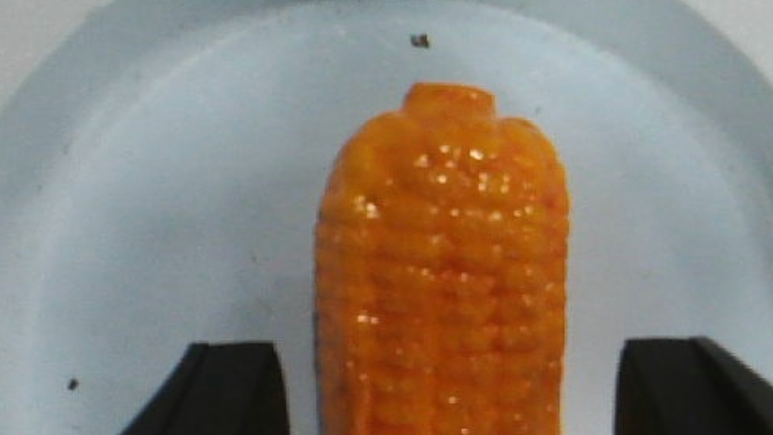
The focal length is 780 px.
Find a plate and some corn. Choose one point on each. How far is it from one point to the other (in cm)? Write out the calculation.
Plate: at (128, 220), depth ≈ 16.1 cm
Corn: at (441, 295), depth ≈ 12.0 cm
Gap across the image ≈ 6.5 cm
Depth gap = 16.1 − 12.0 = 4.1 cm
Total distance = √(gap across the image² + depth gap²) = √(6.5² + 4.1²) = 7.7 cm
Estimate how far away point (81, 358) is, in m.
0.16
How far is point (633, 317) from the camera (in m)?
0.17
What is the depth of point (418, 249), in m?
0.12
